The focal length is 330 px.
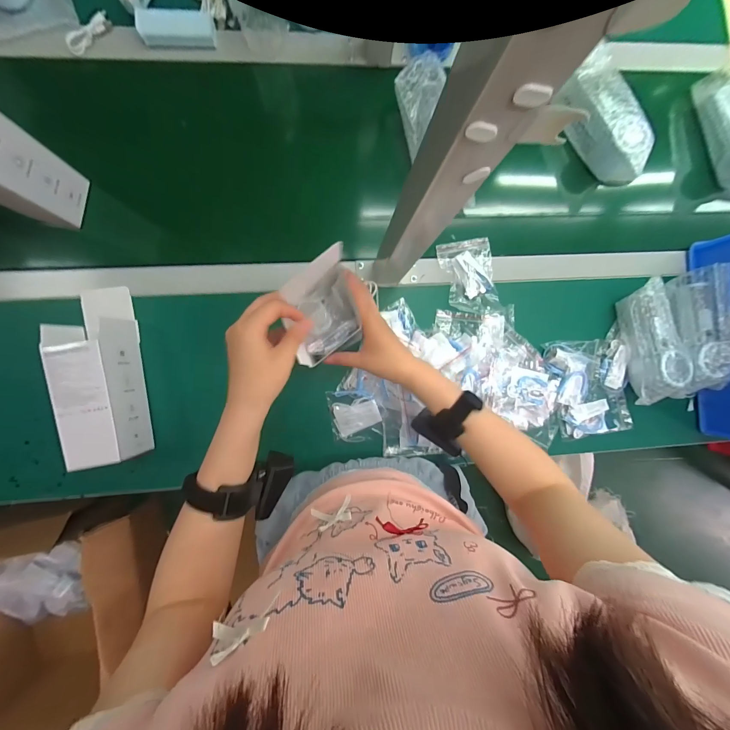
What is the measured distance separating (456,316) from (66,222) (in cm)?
58.9

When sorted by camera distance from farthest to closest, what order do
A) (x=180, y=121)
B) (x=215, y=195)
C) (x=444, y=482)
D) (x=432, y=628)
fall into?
(x=215, y=195) > (x=180, y=121) > (x=444, y=482) > (x=432, y=628)

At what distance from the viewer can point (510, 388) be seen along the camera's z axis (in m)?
0.509

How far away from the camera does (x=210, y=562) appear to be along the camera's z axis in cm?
30.8

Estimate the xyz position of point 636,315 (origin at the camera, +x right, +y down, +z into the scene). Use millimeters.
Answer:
(426, -78, 513)

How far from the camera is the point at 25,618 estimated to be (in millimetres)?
1094

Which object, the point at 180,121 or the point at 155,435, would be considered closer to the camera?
the point at 155,435

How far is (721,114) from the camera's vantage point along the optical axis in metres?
0.523

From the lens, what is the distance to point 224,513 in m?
0.300

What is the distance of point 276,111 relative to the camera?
25.24 inches

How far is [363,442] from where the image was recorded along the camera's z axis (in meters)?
0.522

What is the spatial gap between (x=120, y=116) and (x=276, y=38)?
42.1 centimetres

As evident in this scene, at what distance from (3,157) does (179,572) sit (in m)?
0.492

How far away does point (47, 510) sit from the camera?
97.3 cm

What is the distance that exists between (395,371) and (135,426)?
14.85 inches

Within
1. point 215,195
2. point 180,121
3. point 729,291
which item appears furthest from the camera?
point 215,195

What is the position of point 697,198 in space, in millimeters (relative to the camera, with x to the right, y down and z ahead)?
(611, -306, 600)

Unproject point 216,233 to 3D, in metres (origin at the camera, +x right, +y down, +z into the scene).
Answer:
(-0.405, -0.357, 0.889)

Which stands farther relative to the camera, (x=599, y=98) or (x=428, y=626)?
(x=599, y=98)

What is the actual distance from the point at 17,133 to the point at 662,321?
88.5cm

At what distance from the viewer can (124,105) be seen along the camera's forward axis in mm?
673

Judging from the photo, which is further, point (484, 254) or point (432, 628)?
point (484, 254)

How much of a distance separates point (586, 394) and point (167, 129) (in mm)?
1019
